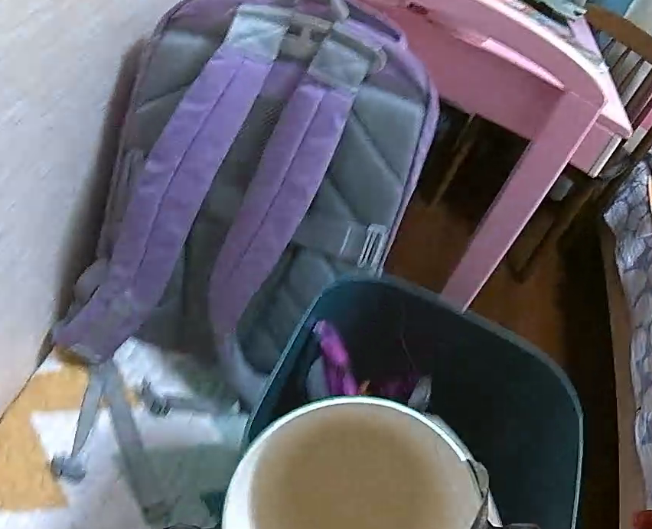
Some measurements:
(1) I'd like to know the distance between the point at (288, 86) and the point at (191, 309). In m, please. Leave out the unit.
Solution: 0.265
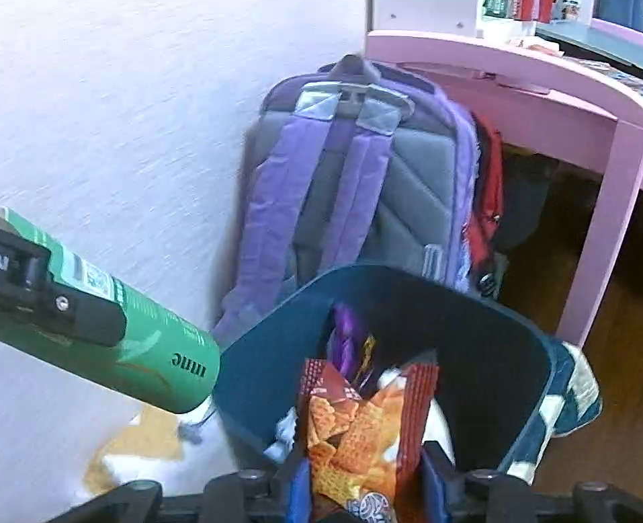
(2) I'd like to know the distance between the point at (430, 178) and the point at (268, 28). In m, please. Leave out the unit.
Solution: 0.326
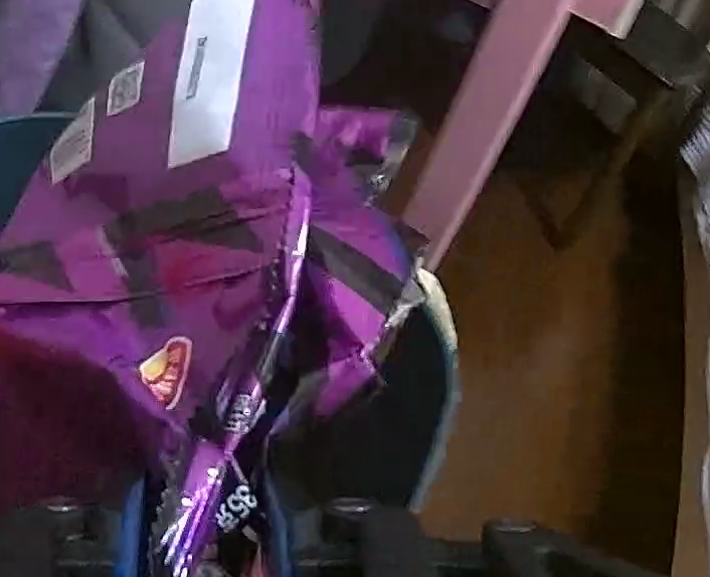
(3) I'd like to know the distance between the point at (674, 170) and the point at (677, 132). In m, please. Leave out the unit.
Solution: 0.087
